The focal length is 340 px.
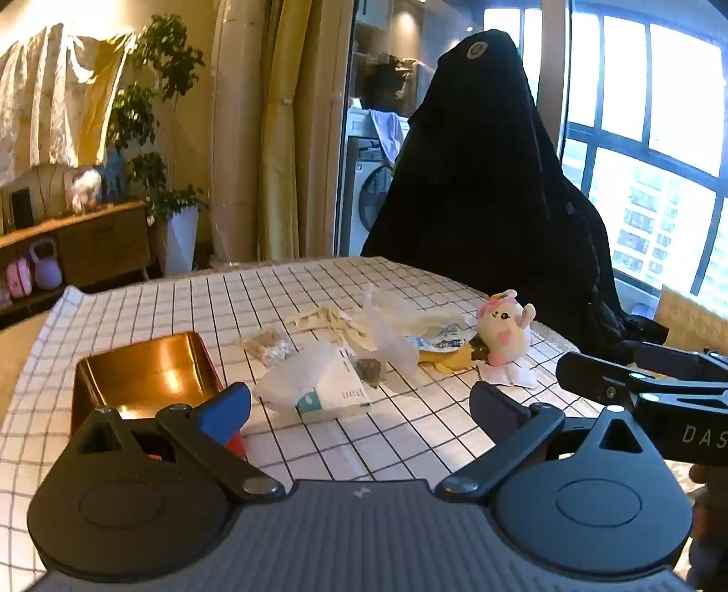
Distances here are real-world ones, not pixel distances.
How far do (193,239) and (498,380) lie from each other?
1.792 metres

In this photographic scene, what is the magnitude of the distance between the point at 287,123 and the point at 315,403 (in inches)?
62.06

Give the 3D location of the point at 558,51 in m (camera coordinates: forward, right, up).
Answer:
(0.744, 0.650, 0.826)

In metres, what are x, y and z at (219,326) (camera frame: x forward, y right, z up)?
(0.533, -0.234, -0.039)

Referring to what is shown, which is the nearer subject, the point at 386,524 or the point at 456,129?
the point at 386,524

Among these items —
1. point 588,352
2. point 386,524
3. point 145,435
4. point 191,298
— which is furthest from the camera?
point 588,352

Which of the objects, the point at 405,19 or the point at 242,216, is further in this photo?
the point at 405,19

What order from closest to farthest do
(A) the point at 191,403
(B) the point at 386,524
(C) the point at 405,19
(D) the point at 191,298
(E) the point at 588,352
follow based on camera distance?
(B) the point at 386,524
(A) the point at 191,403
(D) the point at 191,298
(E) the point at 588,352
(C) the point at 405,19

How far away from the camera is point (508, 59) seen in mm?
684

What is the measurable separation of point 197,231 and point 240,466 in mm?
2097

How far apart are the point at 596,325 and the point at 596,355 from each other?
0.263 feet

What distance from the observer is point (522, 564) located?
34 mm

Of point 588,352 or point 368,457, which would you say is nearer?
point 368,457

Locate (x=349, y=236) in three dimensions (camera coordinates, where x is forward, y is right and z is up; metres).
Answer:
(2.013, -0.067, 0.397)

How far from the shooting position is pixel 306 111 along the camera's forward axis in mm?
1541

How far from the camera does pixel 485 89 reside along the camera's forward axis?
28.67 inches

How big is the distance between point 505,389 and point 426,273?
422mm

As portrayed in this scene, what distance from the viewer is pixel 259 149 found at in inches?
64.16

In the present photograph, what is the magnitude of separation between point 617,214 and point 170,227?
2.959 m

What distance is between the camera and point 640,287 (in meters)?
1.953

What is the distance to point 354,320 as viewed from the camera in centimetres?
55.6

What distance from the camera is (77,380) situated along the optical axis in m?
0.294

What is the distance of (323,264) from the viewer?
80.7cm
